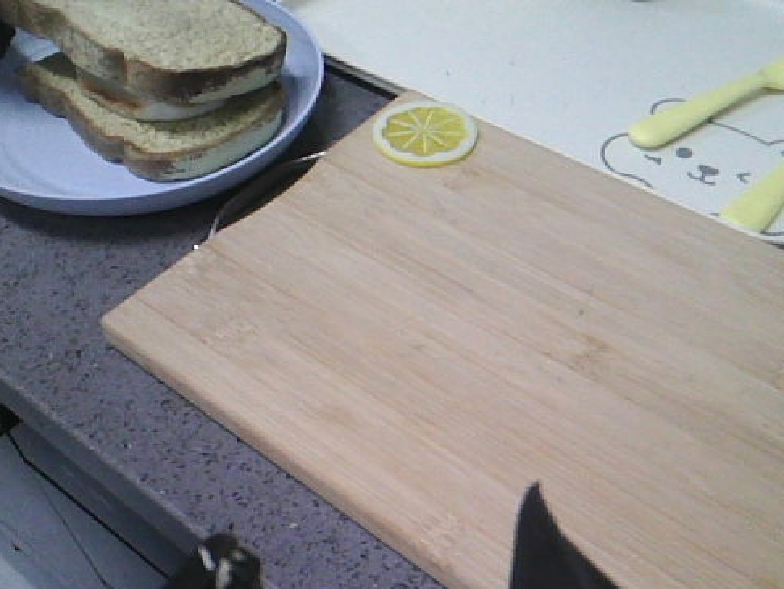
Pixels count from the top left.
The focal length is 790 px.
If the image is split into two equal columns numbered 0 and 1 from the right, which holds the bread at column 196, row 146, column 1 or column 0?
Column 1
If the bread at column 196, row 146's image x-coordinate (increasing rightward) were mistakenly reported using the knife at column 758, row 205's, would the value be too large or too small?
Too large
